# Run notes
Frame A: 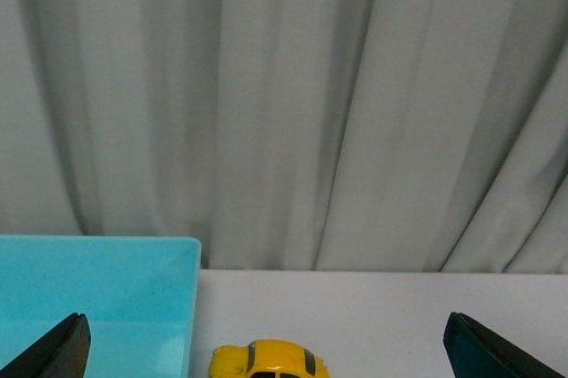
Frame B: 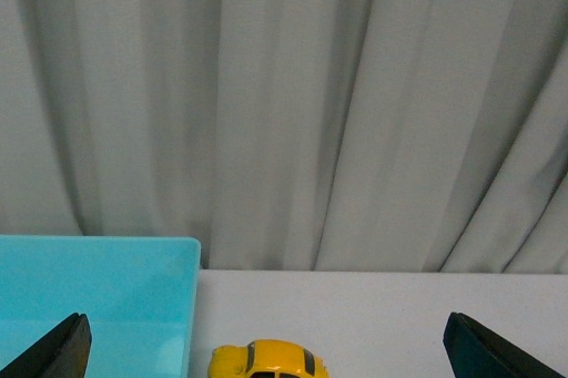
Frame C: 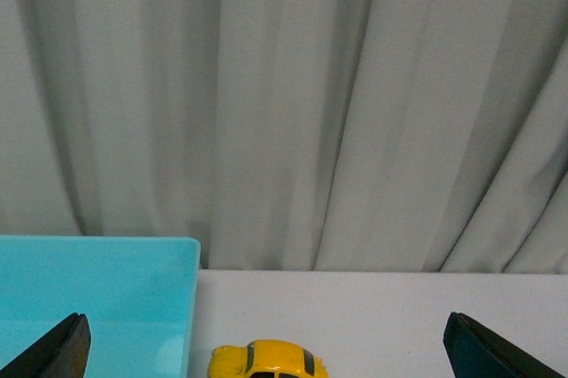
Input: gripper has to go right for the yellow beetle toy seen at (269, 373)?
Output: Yes
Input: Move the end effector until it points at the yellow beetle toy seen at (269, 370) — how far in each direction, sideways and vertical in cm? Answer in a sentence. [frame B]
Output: Pointing the fingers straight at the yellow beetle toy seen at (269, 370) calls for a shift of 3.1 cm to the right and 21.8 cm down.
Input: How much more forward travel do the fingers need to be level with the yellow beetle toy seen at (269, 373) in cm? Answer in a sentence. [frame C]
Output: The fingertips would come level with the yellow beetle toy seen at (269, 373) after a forward move of 17.7 cm.
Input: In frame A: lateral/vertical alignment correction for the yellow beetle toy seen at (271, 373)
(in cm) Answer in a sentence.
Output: Centering the claw on the yellow beetle toy seen at (271, 373) means moving it 3.3 cm to the right and 21.9 cm down.
